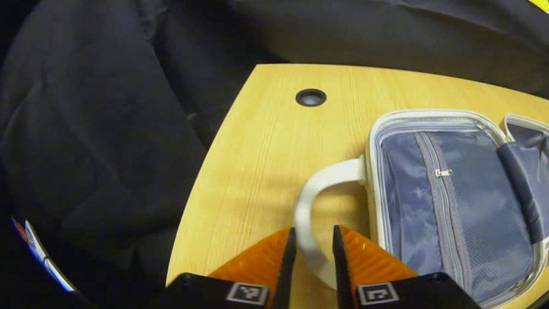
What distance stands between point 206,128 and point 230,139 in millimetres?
305

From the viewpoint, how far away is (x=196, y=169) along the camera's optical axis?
554 mm

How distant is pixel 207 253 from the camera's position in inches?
7.07

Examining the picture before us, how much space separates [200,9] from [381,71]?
1.332 feet

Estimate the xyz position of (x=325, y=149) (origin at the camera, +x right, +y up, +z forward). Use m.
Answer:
(0.061, 0.007, 0.253)

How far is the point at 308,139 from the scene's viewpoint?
0.267 m

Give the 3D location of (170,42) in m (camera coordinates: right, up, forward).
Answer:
(-0.240, 0.256, 0.361)

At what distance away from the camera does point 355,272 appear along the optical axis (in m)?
0.082

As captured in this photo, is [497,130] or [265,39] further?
[265,39]

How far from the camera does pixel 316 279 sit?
15.3 centimetres

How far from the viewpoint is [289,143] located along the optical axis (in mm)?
265

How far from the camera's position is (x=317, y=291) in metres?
0.145

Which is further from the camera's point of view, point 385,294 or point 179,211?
point 179,211

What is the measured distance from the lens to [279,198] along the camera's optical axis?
214 mm

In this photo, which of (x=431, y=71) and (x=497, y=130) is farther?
(x=431, y=71)

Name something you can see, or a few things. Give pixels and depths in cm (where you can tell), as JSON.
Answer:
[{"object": "suitcase", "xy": [462, 197], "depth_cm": 13.9}, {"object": "handle", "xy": [304, 216]}]

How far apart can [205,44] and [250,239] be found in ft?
1.403

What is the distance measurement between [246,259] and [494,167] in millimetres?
270
